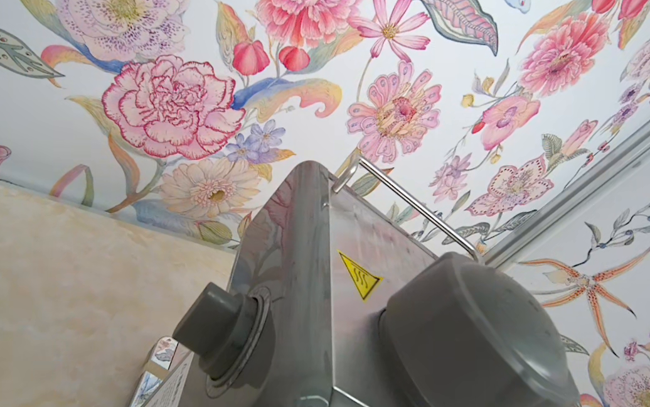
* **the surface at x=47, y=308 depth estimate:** 36.5 cm
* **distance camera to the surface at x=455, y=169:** 74.2 cm
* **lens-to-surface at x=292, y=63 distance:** 49.9 cm
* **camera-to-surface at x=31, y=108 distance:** 41.2 cm
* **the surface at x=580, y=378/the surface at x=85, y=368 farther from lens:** the surface at x=580, y=378
